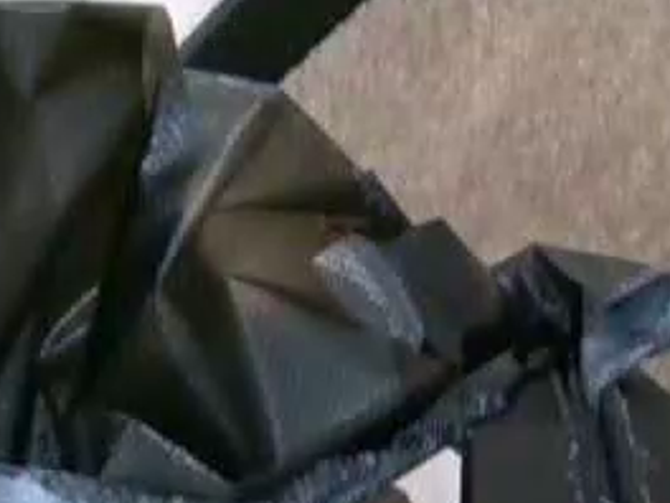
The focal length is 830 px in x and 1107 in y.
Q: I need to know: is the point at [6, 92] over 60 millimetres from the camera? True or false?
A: True.
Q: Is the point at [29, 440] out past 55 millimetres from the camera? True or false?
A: True.
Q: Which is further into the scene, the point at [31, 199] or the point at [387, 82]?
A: The point at [387, 82].
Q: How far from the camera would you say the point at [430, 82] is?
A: 433 millimetres.
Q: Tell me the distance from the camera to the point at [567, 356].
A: 125 millimetres.
